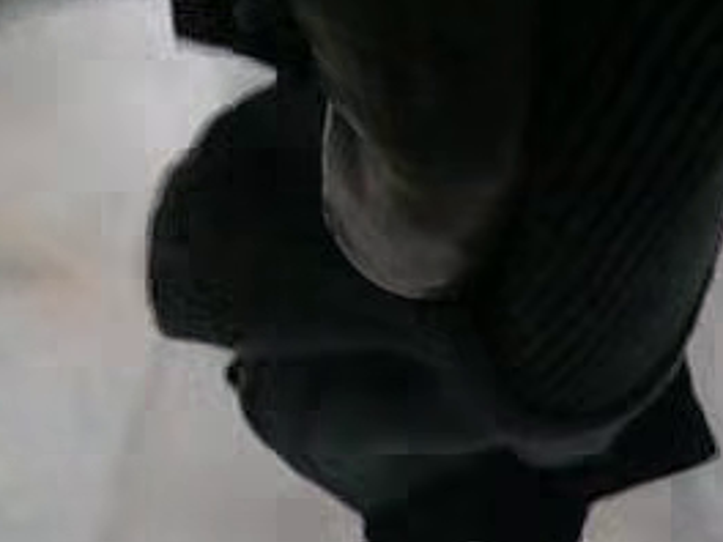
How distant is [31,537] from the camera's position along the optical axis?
0.67 meters

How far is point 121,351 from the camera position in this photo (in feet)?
2.18

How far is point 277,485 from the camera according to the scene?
664mm

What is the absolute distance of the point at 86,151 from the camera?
0.66 metres

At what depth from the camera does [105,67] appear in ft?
2.17

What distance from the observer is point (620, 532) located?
2.177ft

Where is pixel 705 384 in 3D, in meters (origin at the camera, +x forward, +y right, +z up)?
(0.660, 0.211, -0.069)

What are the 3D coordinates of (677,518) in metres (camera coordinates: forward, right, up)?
(0.663, 0.196, -0.154)

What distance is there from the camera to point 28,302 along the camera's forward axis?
663 mm

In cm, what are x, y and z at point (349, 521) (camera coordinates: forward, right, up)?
(66.6, -0.7, -15.1)

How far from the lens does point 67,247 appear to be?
66.3 centimetres

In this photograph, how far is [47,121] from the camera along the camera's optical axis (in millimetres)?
662
